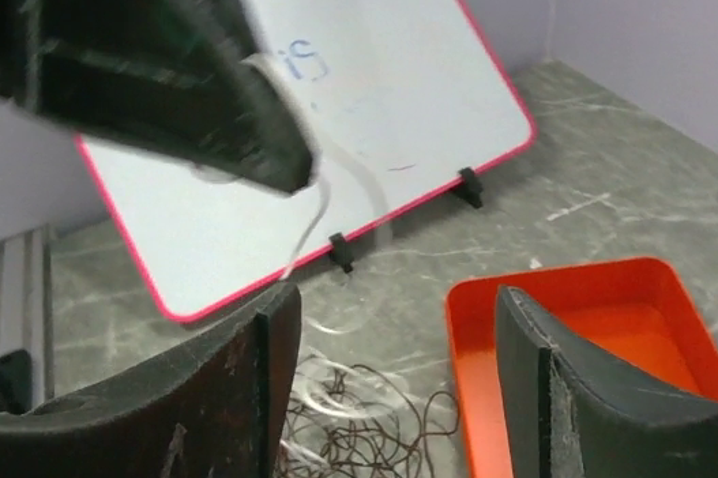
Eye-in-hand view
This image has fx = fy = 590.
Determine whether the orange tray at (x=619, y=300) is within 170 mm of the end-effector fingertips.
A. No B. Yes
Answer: A. No
